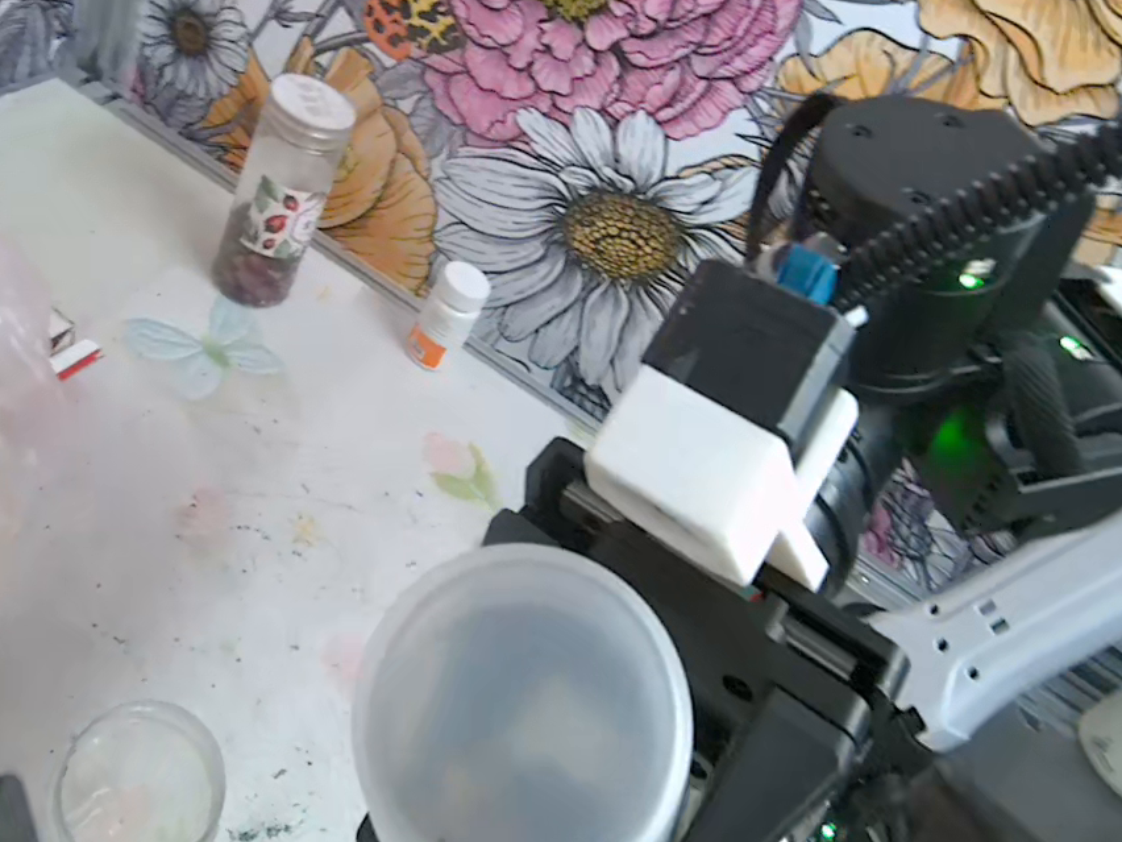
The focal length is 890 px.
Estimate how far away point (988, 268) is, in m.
0.217
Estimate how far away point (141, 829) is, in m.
0.270
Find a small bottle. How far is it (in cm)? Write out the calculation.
Pixel: (304, 124)
Edge pixels: (245, 305), (320, 80)
Size in the image = √((320 - 245)² + (305 - 80)²) = 237 px
Real size ≈ 17.6 cm
Depth = focal length · real size / size in the image = 890 · 17.6 / 237 = 66.1 cm
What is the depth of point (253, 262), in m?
0.688
